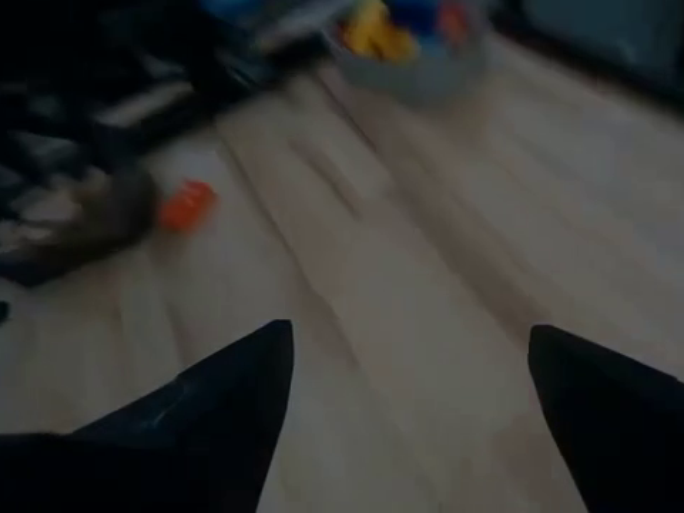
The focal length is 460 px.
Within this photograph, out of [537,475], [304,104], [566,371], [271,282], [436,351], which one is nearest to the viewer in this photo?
[566,371]

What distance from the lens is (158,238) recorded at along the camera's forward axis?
0.556 metres

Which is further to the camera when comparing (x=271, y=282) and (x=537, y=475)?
(x=271, y=282)

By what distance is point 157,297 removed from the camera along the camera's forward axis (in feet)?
1.624

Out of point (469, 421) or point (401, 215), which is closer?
point (469, 421)

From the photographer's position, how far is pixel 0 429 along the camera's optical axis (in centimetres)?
44.8

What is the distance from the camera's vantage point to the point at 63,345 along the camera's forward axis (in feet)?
1.615

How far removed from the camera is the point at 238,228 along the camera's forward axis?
0.524 meters

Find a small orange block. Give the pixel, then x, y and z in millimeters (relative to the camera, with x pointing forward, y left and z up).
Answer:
(184,204), at (546, 181, 60)

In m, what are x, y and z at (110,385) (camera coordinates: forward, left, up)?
(0.441, 0.214, -0.120)

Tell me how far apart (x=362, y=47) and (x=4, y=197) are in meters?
0.494

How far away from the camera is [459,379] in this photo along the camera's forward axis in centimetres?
34.1

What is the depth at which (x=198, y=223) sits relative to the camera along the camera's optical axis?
0.550 metres

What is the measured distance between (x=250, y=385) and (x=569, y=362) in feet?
0.195

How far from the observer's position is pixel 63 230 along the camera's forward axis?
52.8cm

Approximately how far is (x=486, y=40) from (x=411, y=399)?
0.435m

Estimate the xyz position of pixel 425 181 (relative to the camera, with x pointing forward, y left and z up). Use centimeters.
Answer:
(48.0, -8.8, 7.8)

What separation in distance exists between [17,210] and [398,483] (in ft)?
1.848
